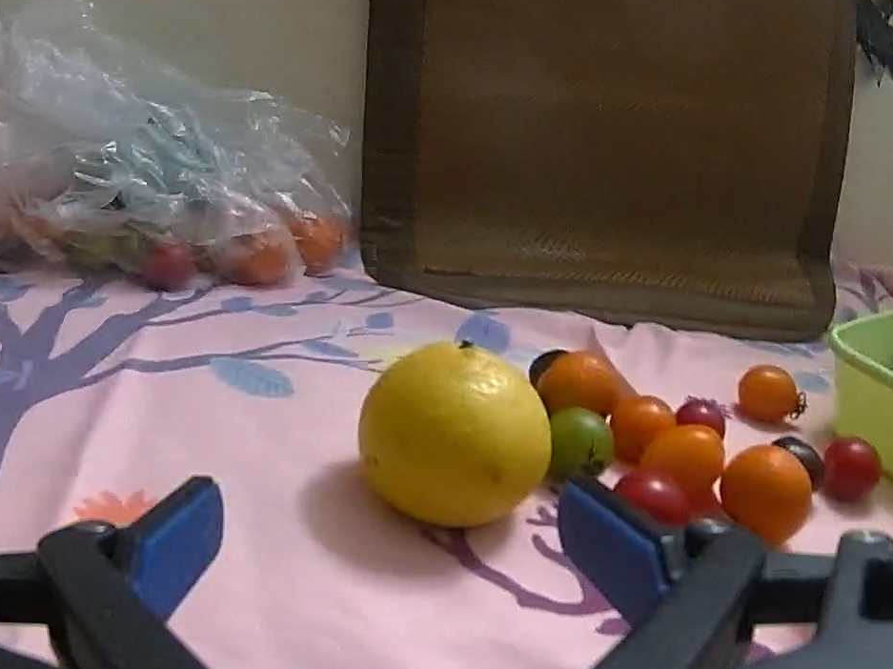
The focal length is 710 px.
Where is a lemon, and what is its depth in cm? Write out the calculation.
Pixel: (455, 440)
Endpoints: (372, 388), (536, 486)
Size in pixels = √((536 − 372)² + (486 − 388)²) = 191 px
Physical size ≈ 6.0 cm
Depth = focal length × physical size / size in pixels = 710 × 6.0 / 191 = 22.3 cm
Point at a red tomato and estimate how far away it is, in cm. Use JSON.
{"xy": [851, 466], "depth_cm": 26.0}
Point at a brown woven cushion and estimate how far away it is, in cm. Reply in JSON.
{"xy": [613, 40], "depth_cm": 43.6}
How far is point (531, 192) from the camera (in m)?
0.474
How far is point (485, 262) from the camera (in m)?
0.470
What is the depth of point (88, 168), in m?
0.350
